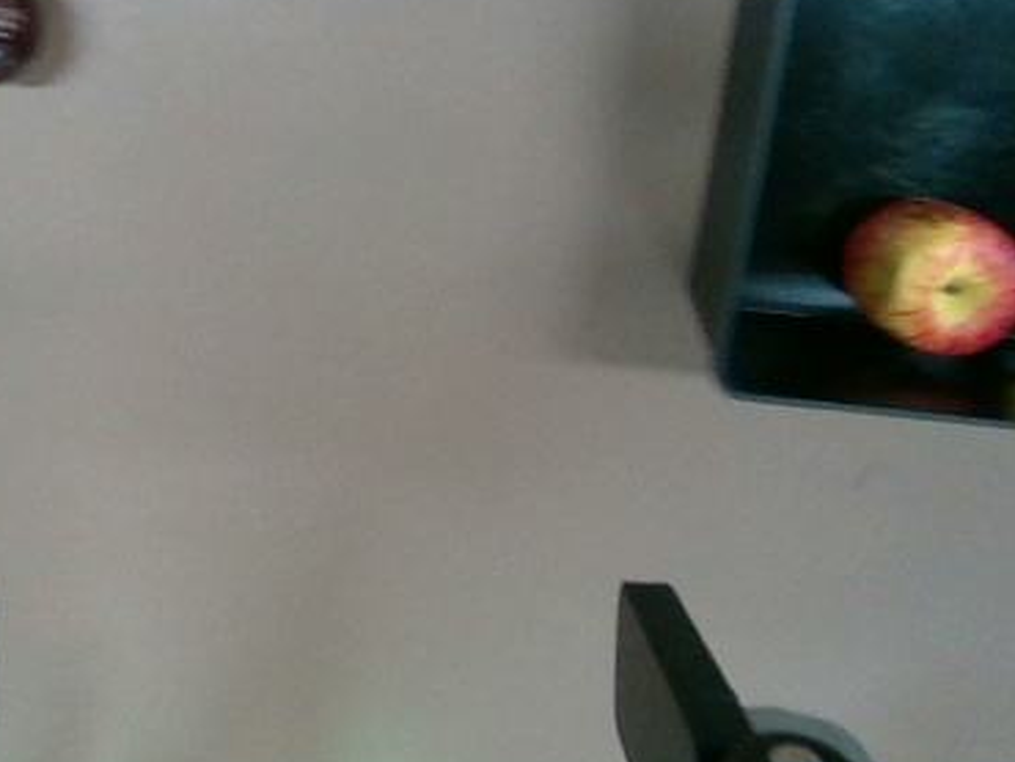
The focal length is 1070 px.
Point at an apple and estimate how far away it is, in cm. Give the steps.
Location: (939, 276)
Edge pixels: (912, 344), (958, 208)
Size in pixels = sqrt((958 - 912)^2 + (344 - 208)^2) = 144 px
Actual size: about 6.6 cm
Distance = focal length * actual size / size in pixels = 1070 * 6.6 / 144 = 49.0 cm
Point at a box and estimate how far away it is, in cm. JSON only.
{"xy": [920, 56], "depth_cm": 51.8}
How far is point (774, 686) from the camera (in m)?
0.615
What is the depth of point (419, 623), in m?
0.622
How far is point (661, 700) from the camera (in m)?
0.127
